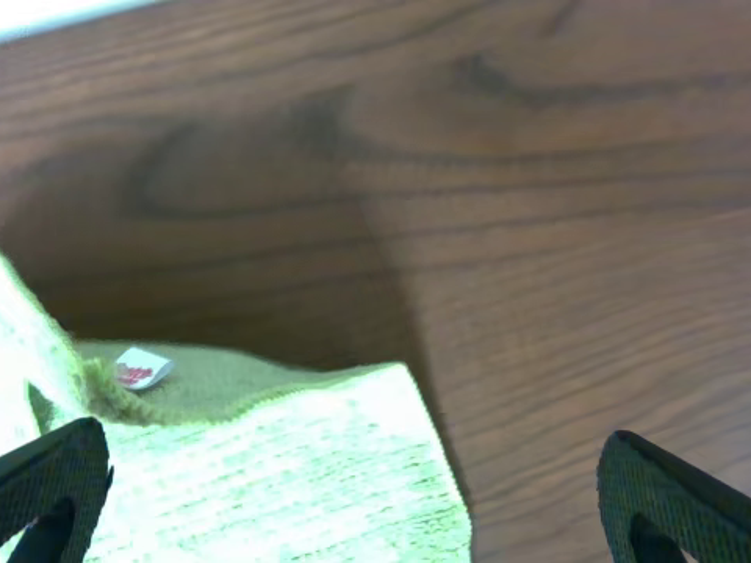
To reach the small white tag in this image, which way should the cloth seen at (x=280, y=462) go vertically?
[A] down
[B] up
B
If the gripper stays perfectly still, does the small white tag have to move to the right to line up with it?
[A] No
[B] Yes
B
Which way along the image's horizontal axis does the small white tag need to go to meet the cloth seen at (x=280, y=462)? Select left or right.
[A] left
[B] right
B
